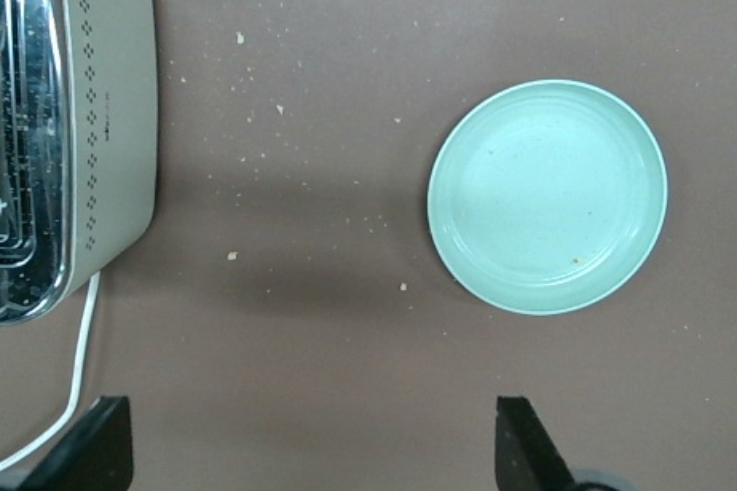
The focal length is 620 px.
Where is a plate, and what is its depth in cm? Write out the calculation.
Pixel: (549, 180)
Edges: (428, 196), (666, 196)
Apparent size = 666 - 428 = 238 px
True size ≈ 19.9 cm
Depth = focal length · true size / apparent size = 620 · 19.9 / 238 = 51.8 cm
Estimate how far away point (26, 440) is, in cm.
56.8
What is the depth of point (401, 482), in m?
0.580
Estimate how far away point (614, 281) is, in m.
0.531
